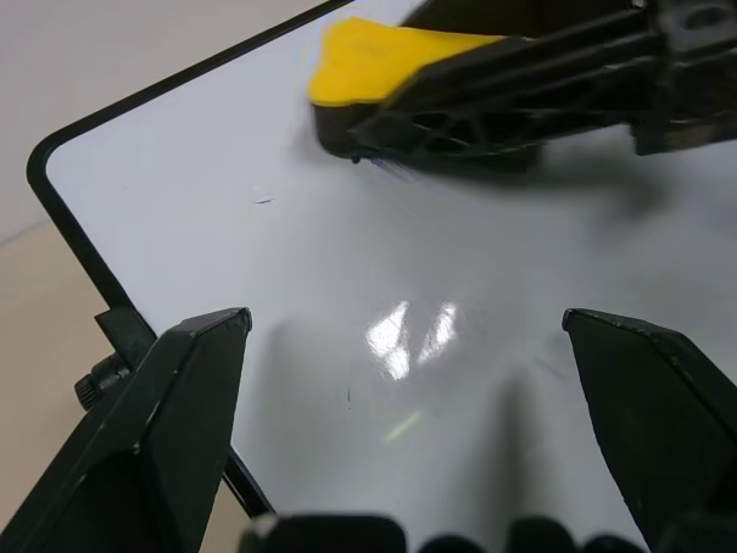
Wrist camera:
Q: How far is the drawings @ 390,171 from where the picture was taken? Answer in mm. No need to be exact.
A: That's 146 mm.
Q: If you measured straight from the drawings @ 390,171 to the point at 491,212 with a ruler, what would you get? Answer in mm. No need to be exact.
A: Straight line: 33 mm.
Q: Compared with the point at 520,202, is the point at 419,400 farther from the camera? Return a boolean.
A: False
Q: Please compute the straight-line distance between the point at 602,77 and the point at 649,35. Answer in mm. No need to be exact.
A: roughly 11 mm
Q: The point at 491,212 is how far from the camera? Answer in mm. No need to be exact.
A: Depth: 139 mm.
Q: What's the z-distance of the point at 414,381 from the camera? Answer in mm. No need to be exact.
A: Around 117 mm.
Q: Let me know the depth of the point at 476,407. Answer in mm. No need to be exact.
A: Depth: 114 mm.
